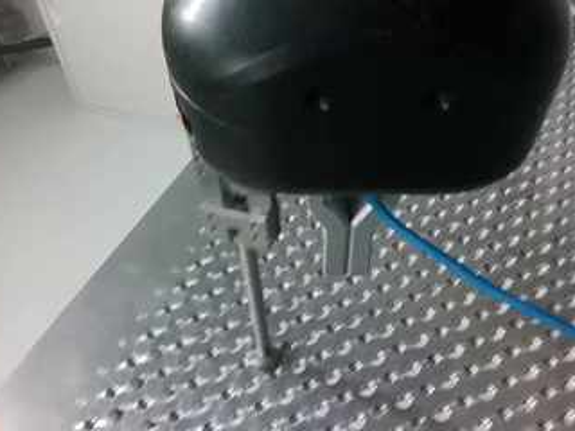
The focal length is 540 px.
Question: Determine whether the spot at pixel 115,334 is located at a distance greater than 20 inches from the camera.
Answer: No.

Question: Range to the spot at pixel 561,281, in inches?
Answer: 13.4 inches.

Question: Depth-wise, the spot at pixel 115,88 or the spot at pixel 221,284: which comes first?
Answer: The spot at pixel 221,284.

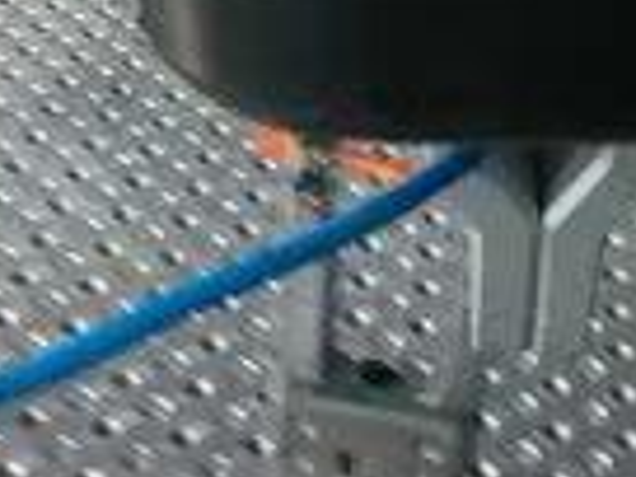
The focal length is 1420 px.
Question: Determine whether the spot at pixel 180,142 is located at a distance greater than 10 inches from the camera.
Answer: Yes.

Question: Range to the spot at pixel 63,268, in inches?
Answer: 17.4 inches.

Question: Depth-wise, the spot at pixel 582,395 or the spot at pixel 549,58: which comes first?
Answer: The spot at pixel 549,58.

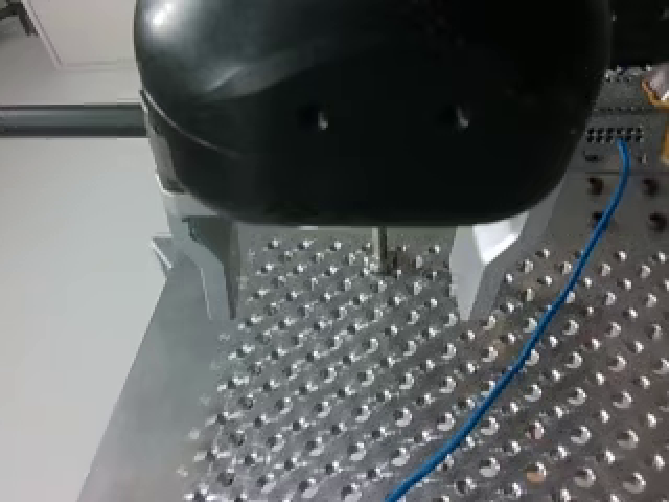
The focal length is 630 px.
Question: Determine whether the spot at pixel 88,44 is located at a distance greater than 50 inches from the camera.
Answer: Yes.

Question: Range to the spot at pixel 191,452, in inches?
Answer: 12.3 inches.

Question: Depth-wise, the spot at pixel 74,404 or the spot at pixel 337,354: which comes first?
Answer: The spot at pixel 337,354.

